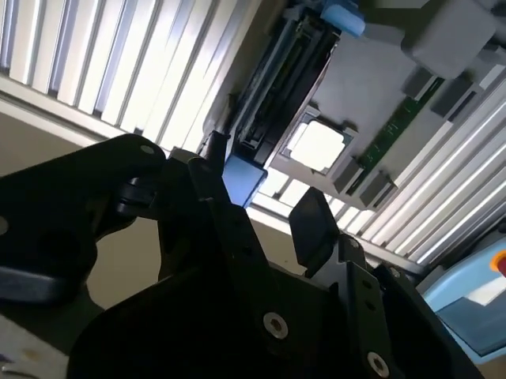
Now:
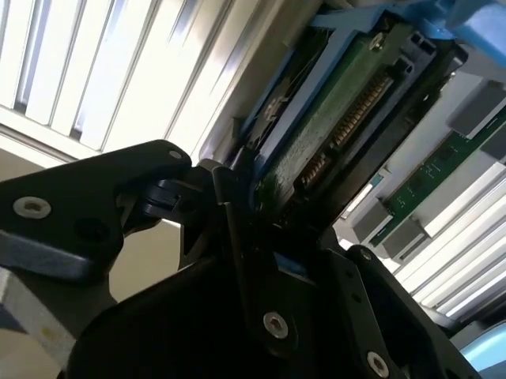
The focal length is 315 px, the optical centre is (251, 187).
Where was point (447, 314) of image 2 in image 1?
[418, 261]
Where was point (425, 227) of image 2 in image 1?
[393, 179]
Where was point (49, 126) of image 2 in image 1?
[76, 107]
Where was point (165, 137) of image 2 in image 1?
[171, 113]
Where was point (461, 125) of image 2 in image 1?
[411, 91]
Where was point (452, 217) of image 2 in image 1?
[415, 171]
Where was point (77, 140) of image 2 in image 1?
[99, 118]
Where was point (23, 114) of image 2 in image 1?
[55, 98]
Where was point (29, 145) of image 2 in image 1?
[59, 126]
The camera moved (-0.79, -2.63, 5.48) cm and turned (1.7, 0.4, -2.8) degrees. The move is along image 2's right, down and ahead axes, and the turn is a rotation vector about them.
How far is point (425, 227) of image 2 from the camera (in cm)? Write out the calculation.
Same point in image 1: (393, 179)
Lens distortion: small
Corrected for the turn = (393, 179) rotated by (-1.7, -0.4, 2.8) degrees = (390, 195)
Parallax in x = 390 - 425 = -35 px
Pixels from centre = 390 - 251 = 139 px
Depth = (focal length × move right - pixels from centre × move ahead) / parallax = (315 × (-0.79) - 139 × 5.48) / (-35) = (-248.85 - 761.72) / (-35) = -1010.57 / (-35) = 28.9 cm
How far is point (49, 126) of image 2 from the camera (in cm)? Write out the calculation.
Same point in image 1: (76, 107)
Lens distortion: small
Corrected for the turn = (76, 107) rotated by (-1.7, -0.4, 2.8) degrees = (78, 108)
Parallax in x = 78 - 49 = 29 px
Pixels from centre = 78 - 251 = -173 px
Depth = (focal length × move right - pixels from centre × move ahead) / parallax = (315 × (-0.79) - (-173) × 5.48) / 29 = (-248.85 - (-948.04)) / 29 = 699.19 / 29 = 24.1 cm
